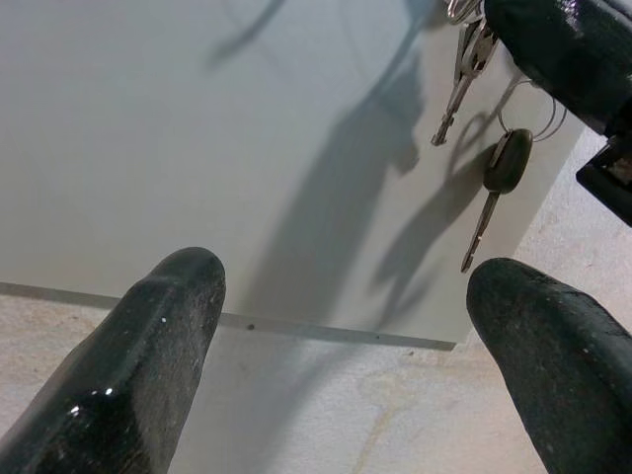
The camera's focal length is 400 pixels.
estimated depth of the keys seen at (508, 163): 197 millimeters
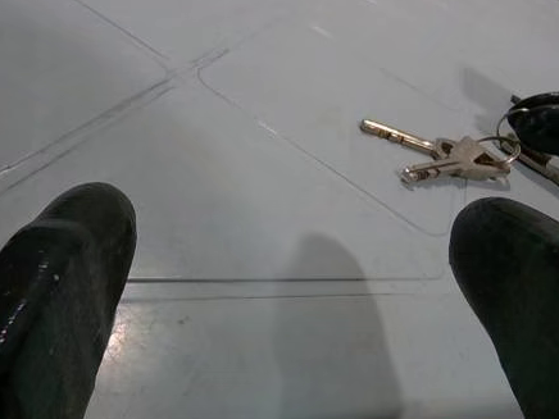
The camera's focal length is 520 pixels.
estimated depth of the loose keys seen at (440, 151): 210 millimeters
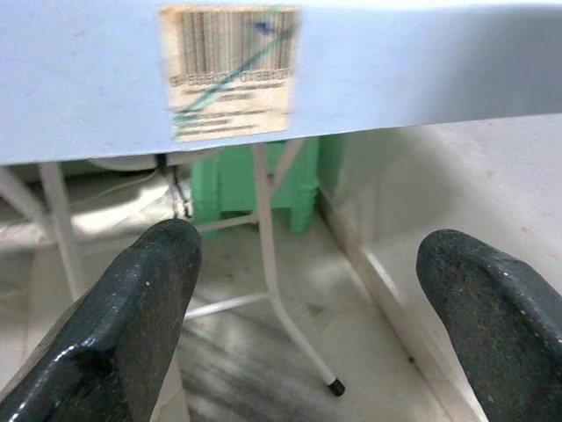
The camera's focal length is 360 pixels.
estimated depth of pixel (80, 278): 584 millimeters
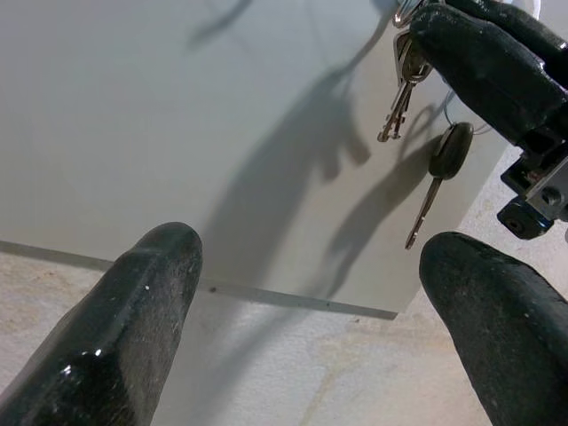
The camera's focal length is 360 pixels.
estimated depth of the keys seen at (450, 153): 200 millimeters
